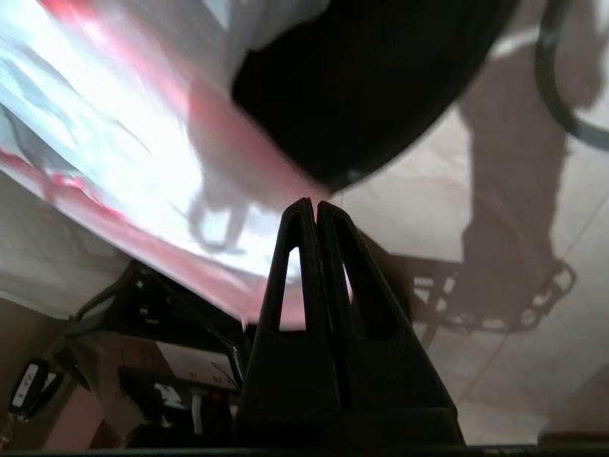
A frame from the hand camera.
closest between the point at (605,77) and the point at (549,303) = point at (605,77)
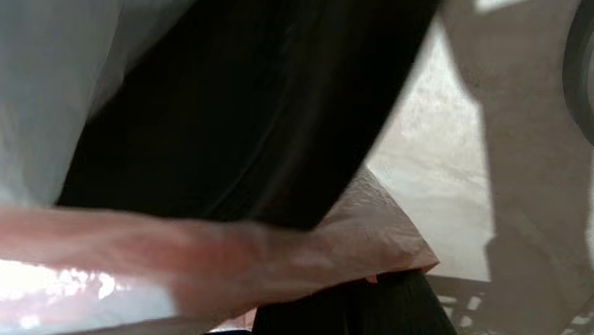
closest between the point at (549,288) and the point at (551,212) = point at (551,212)
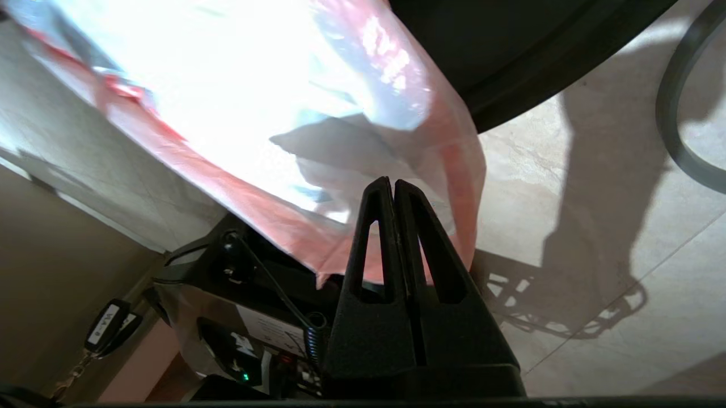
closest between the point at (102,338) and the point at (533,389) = point at (102,338)
